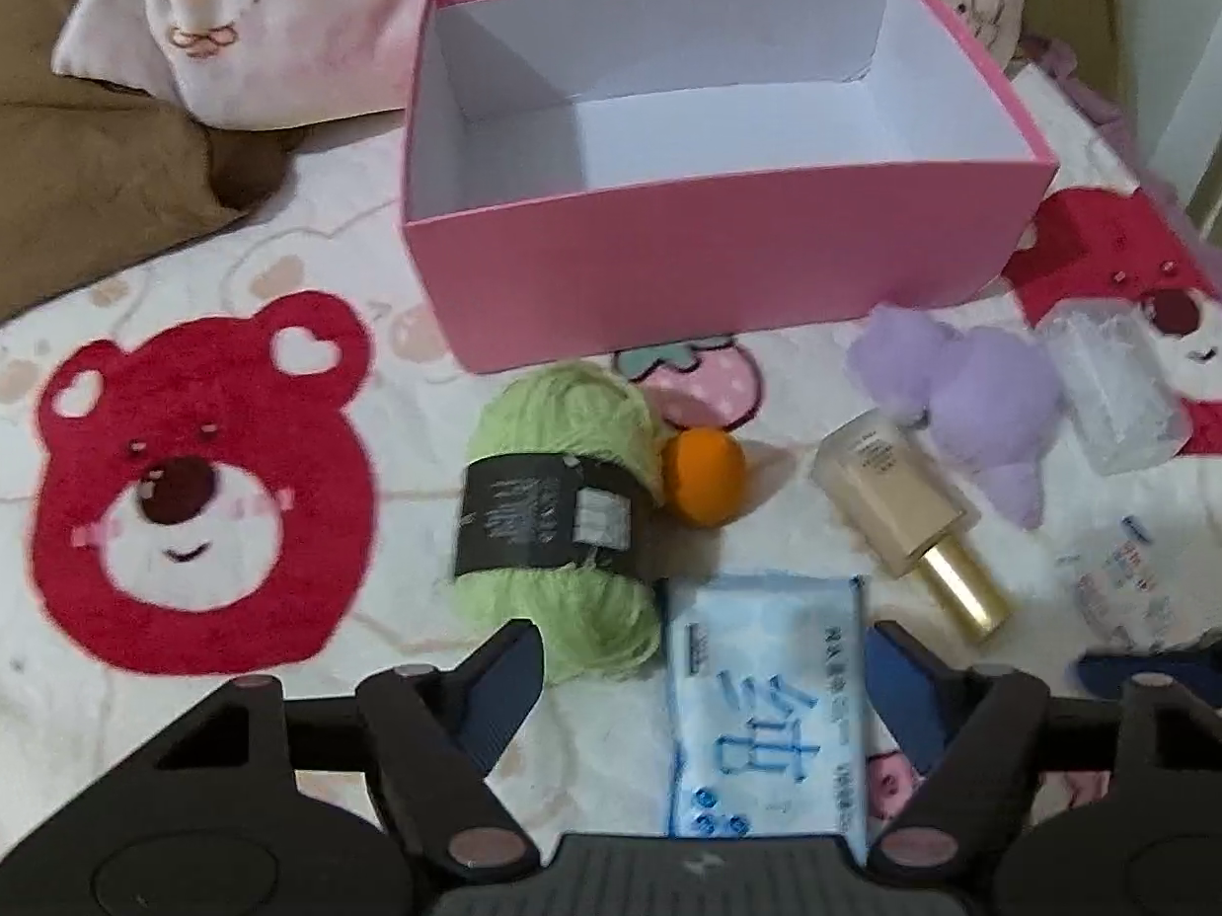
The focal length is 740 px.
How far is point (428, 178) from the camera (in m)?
0.304
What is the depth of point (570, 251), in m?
0.287
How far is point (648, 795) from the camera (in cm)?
26.5
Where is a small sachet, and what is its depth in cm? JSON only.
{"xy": [1121, 589], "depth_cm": 29.4}
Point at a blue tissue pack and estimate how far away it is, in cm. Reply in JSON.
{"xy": [766, 713], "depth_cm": 27.1}
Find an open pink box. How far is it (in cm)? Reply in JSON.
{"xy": [692, 249], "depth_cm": 30.3}
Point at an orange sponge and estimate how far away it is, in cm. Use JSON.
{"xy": [707, 476], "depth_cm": 29.5}
